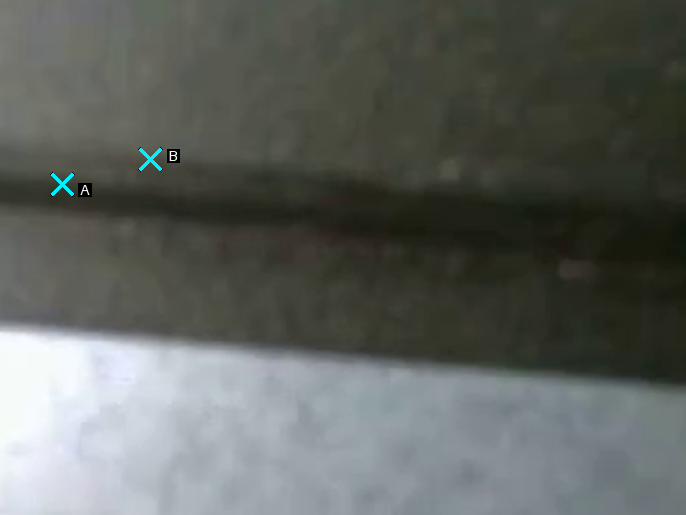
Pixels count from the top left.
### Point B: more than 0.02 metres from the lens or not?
yes

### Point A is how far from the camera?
I'd say 0.060 metres.

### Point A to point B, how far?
approx 0.006 metres

